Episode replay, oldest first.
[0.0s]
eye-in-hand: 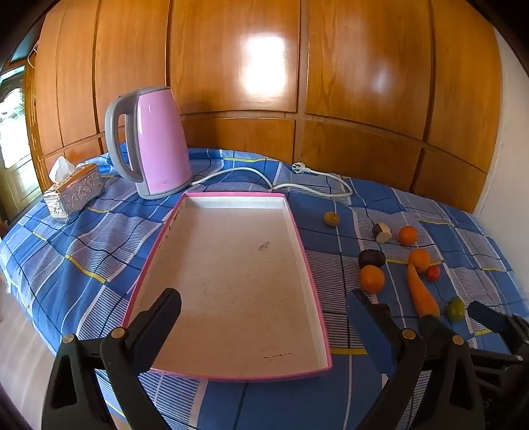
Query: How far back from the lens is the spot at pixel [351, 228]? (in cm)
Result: 34.5 cm
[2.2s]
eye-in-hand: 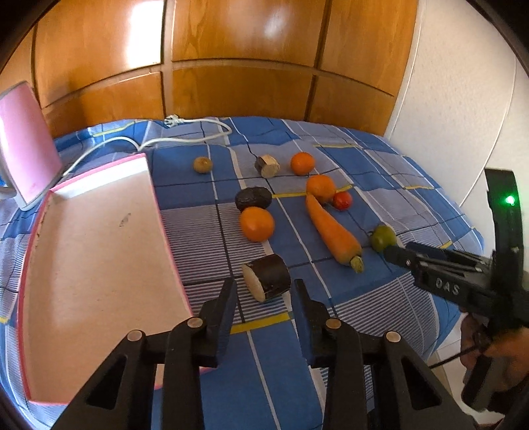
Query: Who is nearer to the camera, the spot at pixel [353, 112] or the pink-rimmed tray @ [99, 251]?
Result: The pink-rimmed tray @ [99, 251]
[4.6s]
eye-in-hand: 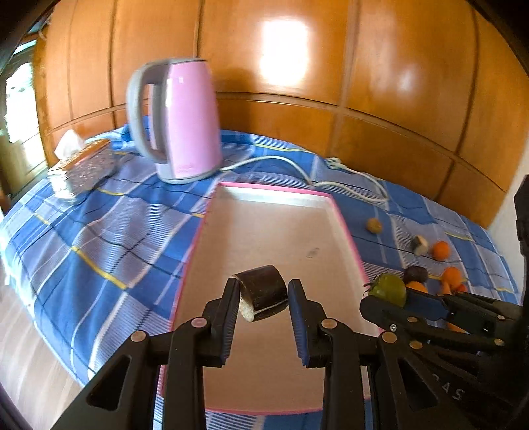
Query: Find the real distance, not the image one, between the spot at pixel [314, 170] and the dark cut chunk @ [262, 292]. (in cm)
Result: 38.0 cm
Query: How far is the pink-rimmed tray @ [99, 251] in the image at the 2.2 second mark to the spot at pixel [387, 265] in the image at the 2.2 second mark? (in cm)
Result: 32.5 cm
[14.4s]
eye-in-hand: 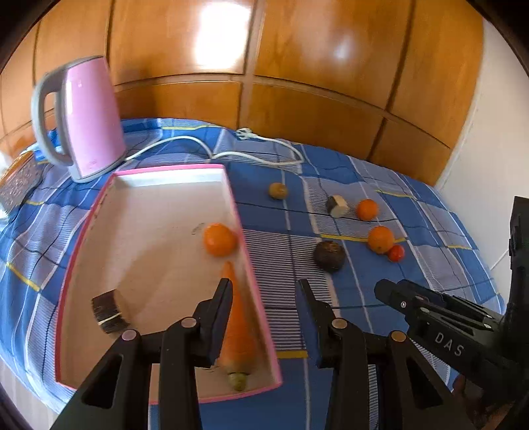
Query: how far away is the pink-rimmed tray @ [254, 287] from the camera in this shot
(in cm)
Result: 16.6 cm
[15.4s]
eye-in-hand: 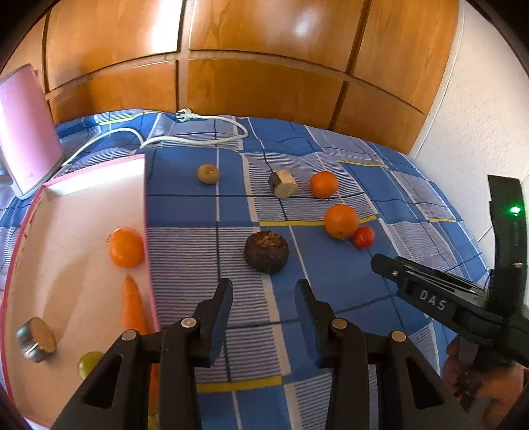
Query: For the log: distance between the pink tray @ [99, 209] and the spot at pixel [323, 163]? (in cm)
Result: 33.7 cm
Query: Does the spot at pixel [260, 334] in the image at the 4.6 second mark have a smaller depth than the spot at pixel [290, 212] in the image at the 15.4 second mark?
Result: Yes
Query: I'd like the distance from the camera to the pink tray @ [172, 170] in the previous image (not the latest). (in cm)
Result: 28.1 cm
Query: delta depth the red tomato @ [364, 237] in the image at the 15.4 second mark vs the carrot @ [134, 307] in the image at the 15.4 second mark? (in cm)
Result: 9.3 cm
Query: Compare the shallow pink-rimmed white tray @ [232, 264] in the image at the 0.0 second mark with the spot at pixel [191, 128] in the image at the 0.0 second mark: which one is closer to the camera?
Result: The shallow pink-rimmed white tray @ [232, 264] in the image at the 0.0 second mark
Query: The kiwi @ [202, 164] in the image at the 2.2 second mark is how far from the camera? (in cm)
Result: 27.3 cm
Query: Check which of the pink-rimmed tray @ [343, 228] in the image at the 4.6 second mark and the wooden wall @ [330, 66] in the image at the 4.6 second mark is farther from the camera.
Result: The wooden wall
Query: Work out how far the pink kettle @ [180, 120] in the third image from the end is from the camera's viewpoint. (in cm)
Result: 28.7 cm
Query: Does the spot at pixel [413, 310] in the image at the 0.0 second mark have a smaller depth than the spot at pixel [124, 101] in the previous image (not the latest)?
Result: Yes
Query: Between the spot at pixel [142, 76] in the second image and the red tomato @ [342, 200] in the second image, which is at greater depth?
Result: The spot at pixel [142, 76] in the second image
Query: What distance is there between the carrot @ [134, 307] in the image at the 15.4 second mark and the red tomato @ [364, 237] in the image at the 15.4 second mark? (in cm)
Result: 22.9 cm
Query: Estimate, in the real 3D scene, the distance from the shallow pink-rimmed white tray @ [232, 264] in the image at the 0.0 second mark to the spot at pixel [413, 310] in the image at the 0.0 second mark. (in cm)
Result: 25.2 cm
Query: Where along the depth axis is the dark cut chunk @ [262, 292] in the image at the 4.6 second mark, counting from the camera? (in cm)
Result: 11.7 cm
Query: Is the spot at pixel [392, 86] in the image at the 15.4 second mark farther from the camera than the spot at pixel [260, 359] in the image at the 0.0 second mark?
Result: Yes
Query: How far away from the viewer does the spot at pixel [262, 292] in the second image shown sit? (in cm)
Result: 14.6 cm
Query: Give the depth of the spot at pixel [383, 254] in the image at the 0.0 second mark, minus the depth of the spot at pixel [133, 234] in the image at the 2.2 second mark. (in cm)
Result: 5.4 cm
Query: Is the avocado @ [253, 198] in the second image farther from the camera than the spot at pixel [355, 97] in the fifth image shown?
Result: No
